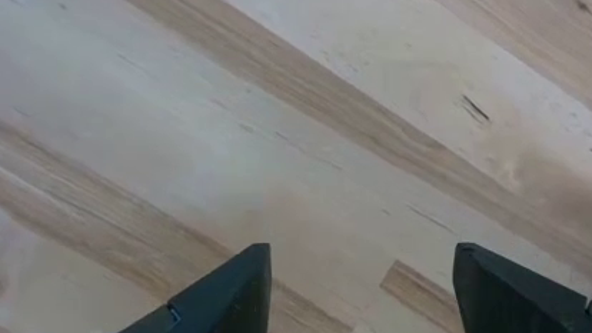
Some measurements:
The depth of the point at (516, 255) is seventeen centimetres.
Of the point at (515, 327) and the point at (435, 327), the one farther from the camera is the point at (435, 327).
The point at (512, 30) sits seventeen centimetres from the camera.
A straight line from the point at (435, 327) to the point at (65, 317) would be thirteen centimetres long.
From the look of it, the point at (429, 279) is sixteen centimetres from the camera.
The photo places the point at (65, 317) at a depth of sixteen centimetres.
